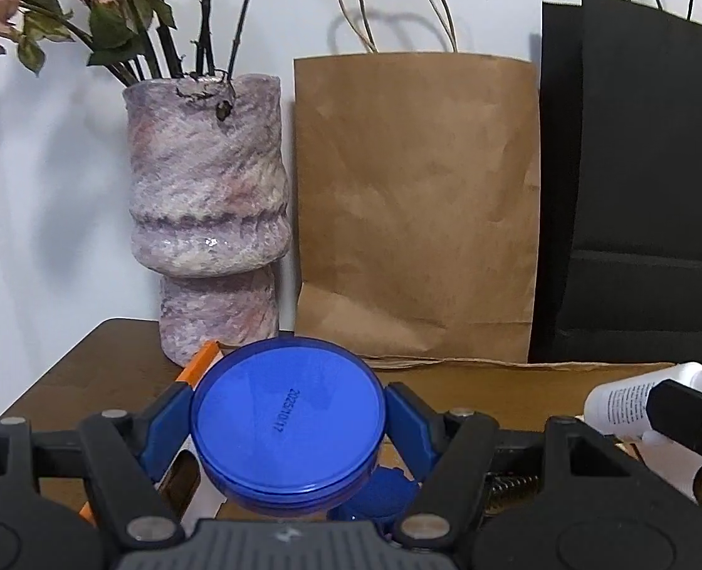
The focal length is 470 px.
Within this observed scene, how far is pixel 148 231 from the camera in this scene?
329 mm

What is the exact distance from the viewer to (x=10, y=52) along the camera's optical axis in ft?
1.27

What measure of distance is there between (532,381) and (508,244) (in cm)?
12.3

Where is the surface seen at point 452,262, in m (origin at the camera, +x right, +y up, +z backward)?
(0.082, 0.018, -0.370)

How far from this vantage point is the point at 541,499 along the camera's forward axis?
0.07m

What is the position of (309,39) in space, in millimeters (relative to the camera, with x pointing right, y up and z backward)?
(-32, 223, -382)

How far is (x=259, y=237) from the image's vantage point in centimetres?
34.4

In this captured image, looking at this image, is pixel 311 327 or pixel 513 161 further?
pixel 311 327

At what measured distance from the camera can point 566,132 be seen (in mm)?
322

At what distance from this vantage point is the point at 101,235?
46.6 centimetres

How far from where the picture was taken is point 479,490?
74 mm

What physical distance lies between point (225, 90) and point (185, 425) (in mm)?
239

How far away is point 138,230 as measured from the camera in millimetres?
339

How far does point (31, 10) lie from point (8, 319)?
45.3 cm

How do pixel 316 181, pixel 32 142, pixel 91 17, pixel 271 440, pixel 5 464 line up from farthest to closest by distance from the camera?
pixel 32 142 > pixel 316 181 > pixel 91 17 > pixel 271 440 > pixel 5 464

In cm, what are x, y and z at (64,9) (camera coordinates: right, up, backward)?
(-24.2, 24.3, -29.8)

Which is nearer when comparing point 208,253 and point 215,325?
point 208,253

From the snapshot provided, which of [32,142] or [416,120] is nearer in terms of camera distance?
[416,120]

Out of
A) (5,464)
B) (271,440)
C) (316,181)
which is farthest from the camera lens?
(316,181)

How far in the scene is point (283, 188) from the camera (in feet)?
1.19

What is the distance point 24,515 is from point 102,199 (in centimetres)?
47.4

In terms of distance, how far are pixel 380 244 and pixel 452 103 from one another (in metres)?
0.13

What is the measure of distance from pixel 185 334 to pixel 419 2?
14.13 inches
